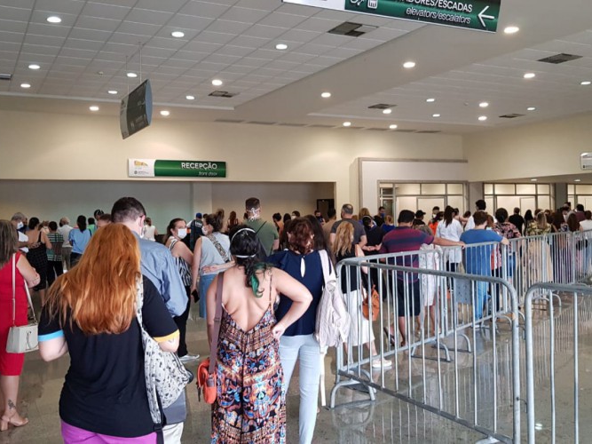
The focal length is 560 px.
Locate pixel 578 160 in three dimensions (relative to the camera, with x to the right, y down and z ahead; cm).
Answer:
(912, -199, 1828)

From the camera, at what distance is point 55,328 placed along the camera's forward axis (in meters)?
2.29

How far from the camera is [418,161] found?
21025 mm

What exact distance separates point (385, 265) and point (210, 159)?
13.3m

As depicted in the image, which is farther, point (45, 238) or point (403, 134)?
point (403, 134)

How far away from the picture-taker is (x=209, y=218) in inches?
272

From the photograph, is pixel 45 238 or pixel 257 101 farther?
pixel 257 101

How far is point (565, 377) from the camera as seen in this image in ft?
18.2

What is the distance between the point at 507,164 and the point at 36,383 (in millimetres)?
18334

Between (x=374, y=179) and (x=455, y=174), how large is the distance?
3735 mm

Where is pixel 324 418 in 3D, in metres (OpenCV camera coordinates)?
(0.23, 1.62, 4.64)

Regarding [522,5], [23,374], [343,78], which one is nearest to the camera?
[23,374]

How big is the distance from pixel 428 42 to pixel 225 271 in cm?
758

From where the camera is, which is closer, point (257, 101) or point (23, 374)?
point (23, 374)

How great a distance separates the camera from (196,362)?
6404mm

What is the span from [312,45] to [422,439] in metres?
7.32

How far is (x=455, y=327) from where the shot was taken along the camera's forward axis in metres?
4.81

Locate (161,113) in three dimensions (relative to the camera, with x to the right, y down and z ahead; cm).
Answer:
(-370, -300, 1551)

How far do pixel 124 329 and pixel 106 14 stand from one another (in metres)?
7.03

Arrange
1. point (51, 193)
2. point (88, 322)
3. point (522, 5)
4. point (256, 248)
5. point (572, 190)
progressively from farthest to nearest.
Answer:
point (572, 190) → point (51, 193) → point (522, 5) → point (256, 248) → point (88, 322)

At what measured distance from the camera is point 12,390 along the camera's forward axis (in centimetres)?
449

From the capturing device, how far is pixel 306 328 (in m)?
3.84

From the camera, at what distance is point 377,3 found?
16.6 feet
